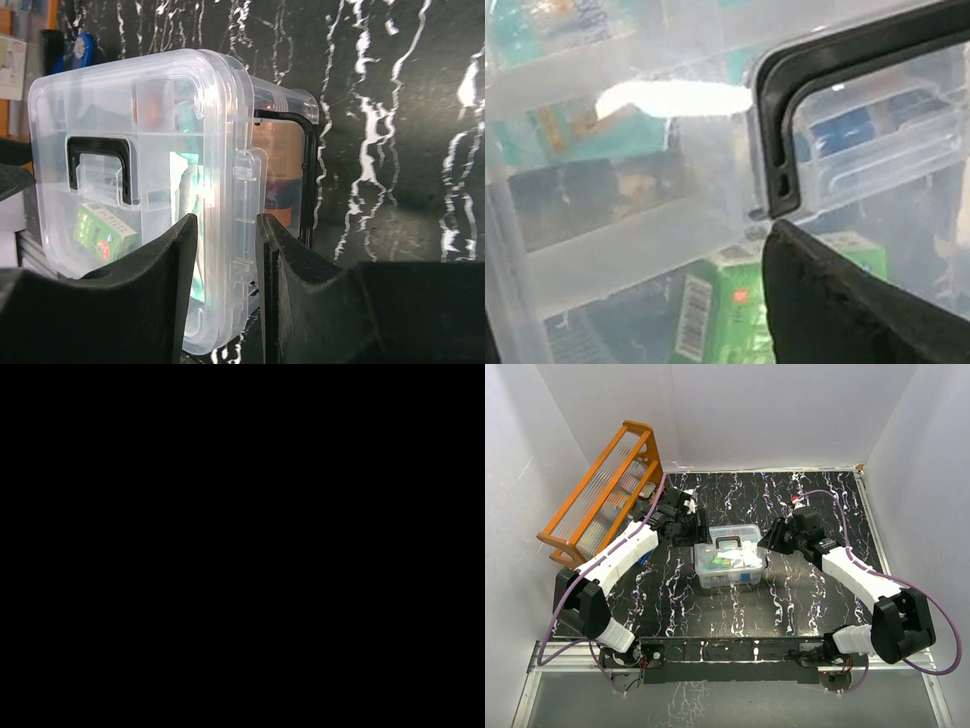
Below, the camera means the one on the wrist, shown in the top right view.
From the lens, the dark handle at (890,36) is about 0.186 m away.
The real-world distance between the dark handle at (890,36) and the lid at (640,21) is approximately 0.066 m.
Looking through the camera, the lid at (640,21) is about 0.153 m away.
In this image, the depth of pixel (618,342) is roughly 0.188 m.
